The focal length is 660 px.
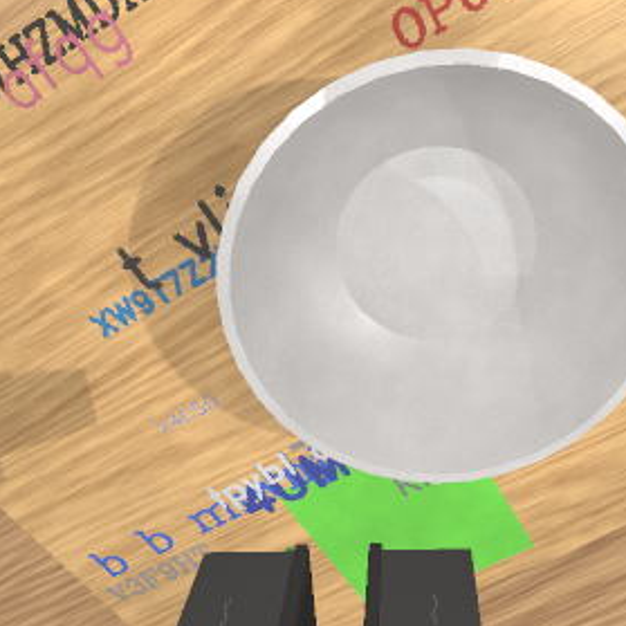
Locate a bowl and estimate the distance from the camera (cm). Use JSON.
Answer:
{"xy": [447, 265], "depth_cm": 19.6}

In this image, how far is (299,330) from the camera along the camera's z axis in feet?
0.628

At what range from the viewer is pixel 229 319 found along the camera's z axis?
166 millimetres

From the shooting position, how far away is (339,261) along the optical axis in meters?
0.198

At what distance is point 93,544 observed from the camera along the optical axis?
25.5 centimetres

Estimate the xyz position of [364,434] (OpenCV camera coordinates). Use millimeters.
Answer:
(15, 35, 188)

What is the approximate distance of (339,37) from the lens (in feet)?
0.584

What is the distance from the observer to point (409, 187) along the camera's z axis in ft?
0.616

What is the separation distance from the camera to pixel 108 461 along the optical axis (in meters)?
0.239

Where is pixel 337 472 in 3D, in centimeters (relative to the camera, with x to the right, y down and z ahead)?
(0.9, 5.7, 23.4)

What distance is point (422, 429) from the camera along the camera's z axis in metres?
0.193
